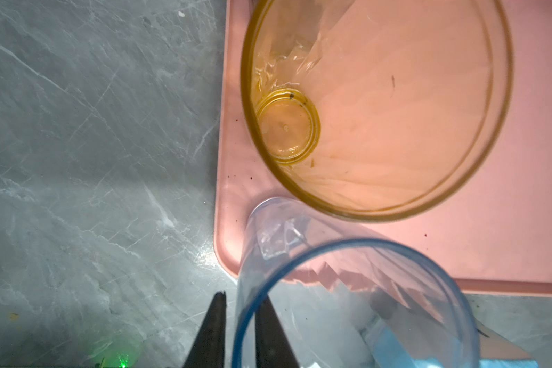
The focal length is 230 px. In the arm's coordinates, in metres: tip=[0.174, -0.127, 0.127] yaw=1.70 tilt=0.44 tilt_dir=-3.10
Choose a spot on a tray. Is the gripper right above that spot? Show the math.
Tray: pixel (506, 236)
Going straight down, the gripper lands at: (240, 307)
Error right in the picture ≈ 0.262 m
Error up in the picture ≈ -0.010 m (measured in the arm's xy plane; from this camera angle, the point appears above the landing spot)
Picture right, in the arm's axes = (cos(yaw), sin(yaw)) = (cos(1.70), sin(1.70)) = (-0.129, 0.992)
Picture up, in the arm's axes = (-sin(yaw), cos(yaw)) = (-0.992, -0.129)
Move = error right × picture right + error up × picture up = 0.262 × (-0.129, 0.992) + (-0.010) × (-0.992, -0.129) = (-0.024, 0.261) m
New position = tip + move = (0.174, -0.127) + (-0.024, 0.261) = (0.150, 0.134) m
Length of the move = √((-0.024)² + 0.261²) = 0.262 m
Lined up (within 0.02 m)? 0.262 ≥ 0.02, so no
